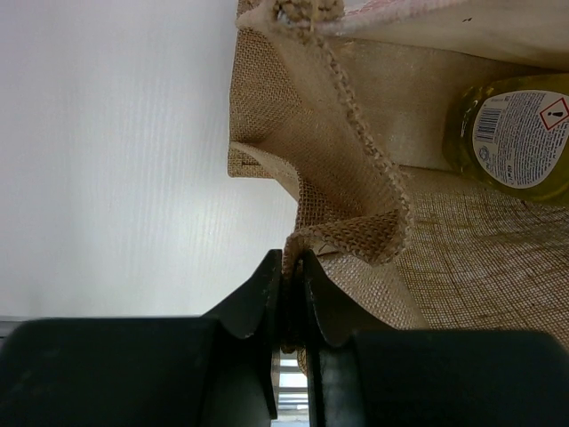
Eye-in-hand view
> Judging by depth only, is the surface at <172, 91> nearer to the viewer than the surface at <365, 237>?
No
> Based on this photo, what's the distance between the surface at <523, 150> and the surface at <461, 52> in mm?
Roughly 117 mm.
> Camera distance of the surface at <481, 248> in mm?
Approximately 284 mm.
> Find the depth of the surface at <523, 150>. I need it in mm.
253 mm.
